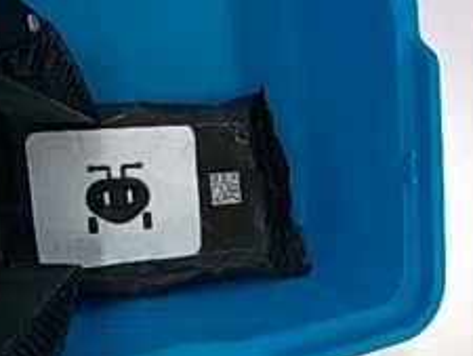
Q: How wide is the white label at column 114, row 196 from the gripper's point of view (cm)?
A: 6.8
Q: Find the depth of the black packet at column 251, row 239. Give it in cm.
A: 21.8
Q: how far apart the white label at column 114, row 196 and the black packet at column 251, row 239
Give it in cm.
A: 6.6
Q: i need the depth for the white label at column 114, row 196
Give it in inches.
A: 7.7
